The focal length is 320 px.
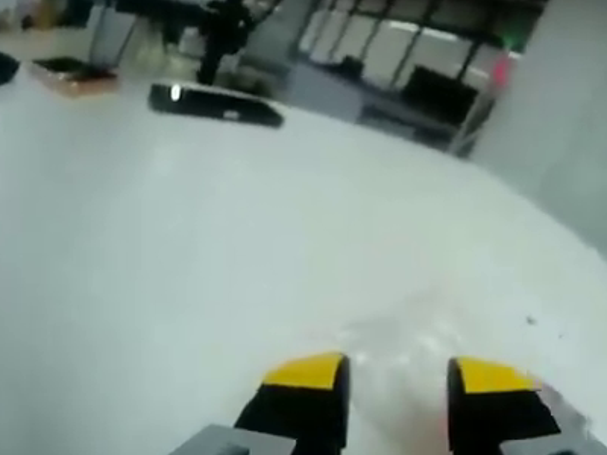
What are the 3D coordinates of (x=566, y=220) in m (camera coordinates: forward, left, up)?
(1.726, -1.837, 0.029)

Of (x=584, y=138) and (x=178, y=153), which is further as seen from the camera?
(x=584, y=138)

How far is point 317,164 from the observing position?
1.088 ft

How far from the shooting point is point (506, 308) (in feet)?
0.67

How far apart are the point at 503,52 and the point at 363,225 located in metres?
3.53

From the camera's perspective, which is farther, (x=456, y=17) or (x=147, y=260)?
(x=456, y=17)

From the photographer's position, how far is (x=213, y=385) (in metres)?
0.10

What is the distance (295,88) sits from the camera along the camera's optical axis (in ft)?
7.74

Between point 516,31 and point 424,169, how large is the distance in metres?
3.31

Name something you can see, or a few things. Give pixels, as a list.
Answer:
- clear resealable bag (407, 342)

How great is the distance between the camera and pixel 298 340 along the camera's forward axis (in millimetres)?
134

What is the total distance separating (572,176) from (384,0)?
361.6 centimetres

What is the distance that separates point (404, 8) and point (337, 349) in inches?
182.92

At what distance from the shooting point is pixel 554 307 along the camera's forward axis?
0.751 feet

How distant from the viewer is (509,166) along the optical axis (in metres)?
2.05

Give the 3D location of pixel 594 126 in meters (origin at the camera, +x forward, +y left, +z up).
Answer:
(1.482, -1.974, 0.716)

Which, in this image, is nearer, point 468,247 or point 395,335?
point 395,335

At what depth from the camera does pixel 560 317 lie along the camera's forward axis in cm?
21.3
